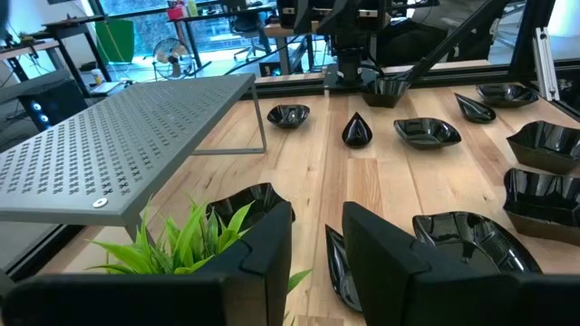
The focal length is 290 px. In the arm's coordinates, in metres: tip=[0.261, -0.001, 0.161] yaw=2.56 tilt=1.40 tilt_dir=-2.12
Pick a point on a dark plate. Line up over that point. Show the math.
Dark plate: at (545, 145)
Where the gripper would land: below the image
Offset right in the image ≈ 0.300 m
Offset up in the image ≈ 0.259 m
Image right, in the arm's axes = (cos(yaw), sin(yaw)) = (cos(2.56), sin(2.56)) = (-0.836, 0.549)
Image up, in the arm's axes = (-sin(yaw), cos(yaw)) = (-0.549, -0.836)
Move = offset right × image right + offset up × image up = 0.300 × (-0.836, 0.549) + 0.259 × (-0.549, -0.836) = (-0.393, -0.052) m
Target = tip + move = (0.261, -0.001) + (-0.393, -0.052) = (-0.132, -0.053) m
Distance to move = √((-0.393)² + (-0.052)²) = 0.396 m
Lined up before the move (within 0.02 m)? 0.396 ≥ 0.02, so no
